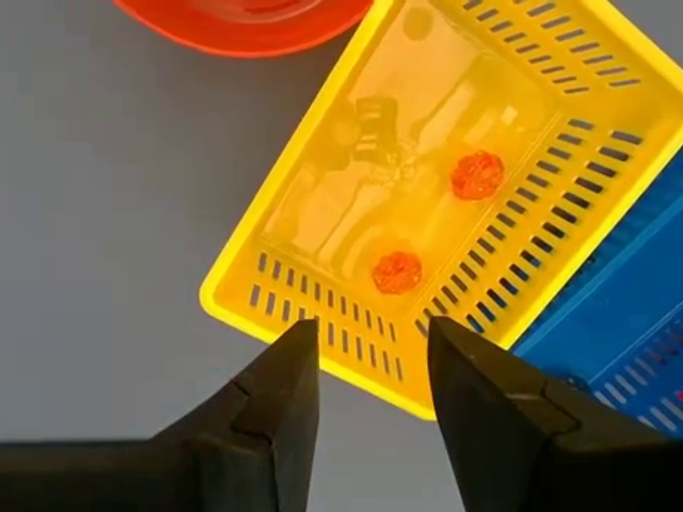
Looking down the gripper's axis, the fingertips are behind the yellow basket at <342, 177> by 11.5 centimetres.
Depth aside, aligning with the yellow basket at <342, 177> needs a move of 0.2 centimetres to the left and 1.9 centimetres up.
